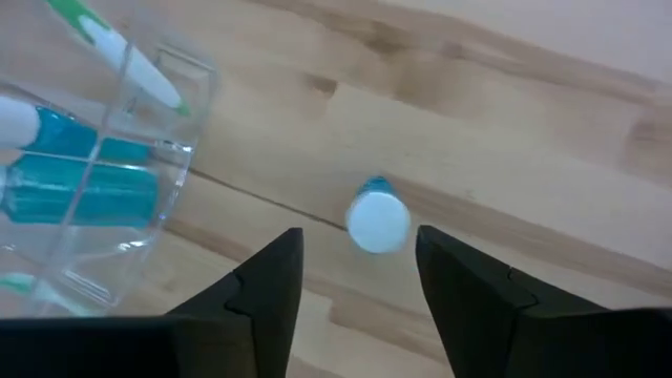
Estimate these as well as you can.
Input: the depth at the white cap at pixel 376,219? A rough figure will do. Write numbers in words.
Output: twelve centimetres
